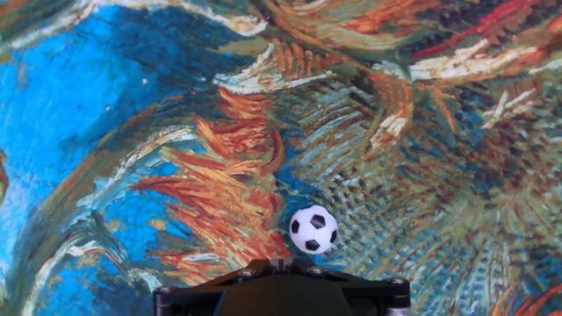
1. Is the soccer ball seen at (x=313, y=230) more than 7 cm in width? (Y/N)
N
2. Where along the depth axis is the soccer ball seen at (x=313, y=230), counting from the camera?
approx. 27.6 cm
